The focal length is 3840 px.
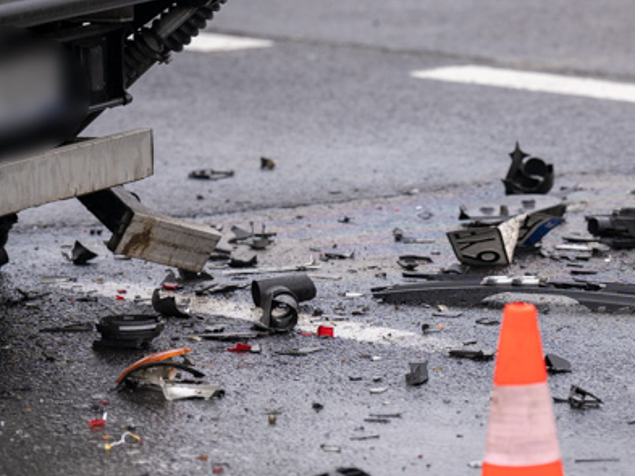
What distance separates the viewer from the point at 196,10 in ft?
42.9

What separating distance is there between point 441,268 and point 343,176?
3154mm

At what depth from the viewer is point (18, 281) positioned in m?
14.0

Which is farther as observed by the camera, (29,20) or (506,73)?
(506,73)

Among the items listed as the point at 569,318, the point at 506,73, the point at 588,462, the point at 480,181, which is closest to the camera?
the point at 588,462

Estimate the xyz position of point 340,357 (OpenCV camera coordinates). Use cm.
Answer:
(7, 38, 1212)

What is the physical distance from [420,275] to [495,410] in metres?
4.89

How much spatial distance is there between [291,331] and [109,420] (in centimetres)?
179

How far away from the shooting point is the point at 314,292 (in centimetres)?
1327

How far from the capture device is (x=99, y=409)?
11.2 m

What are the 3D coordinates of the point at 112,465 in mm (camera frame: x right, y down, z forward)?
(-547, 607, 10251)

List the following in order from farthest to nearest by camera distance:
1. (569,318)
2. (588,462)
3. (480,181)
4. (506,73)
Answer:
(506,73)
(480,181)
(569,318)
(588,462)

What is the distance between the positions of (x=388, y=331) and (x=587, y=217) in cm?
283

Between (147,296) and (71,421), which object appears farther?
(147,296)

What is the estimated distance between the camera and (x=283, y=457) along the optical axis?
33.9ft

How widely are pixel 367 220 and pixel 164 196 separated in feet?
3.92

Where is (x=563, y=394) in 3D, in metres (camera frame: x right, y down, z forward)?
(0.73, 0.46, 11.36)

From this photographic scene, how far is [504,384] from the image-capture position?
9.18 metres

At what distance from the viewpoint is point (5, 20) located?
11338 mm

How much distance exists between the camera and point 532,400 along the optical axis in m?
9.16

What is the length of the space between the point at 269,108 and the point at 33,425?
9.51 m

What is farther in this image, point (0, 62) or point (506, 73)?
point (506, 73)

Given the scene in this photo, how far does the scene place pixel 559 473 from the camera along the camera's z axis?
360 inches
